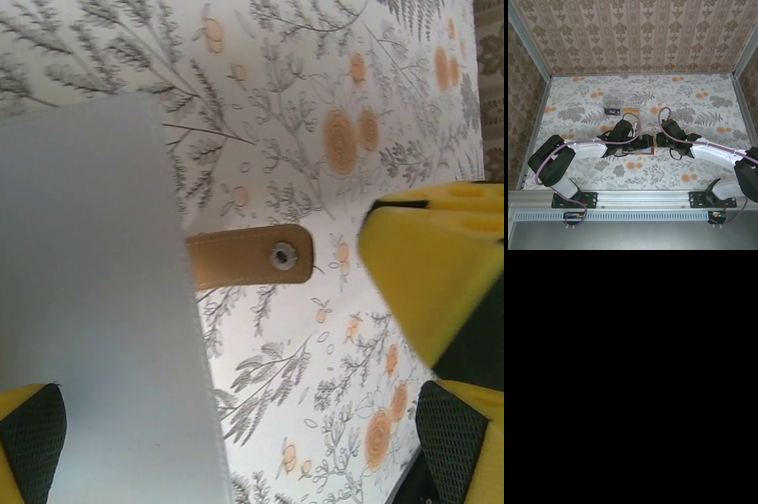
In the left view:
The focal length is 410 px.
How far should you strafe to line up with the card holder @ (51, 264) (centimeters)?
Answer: From here, 4.7 centimeters left.
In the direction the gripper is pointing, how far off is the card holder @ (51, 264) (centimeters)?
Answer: Around 2.1 centimeters to go.
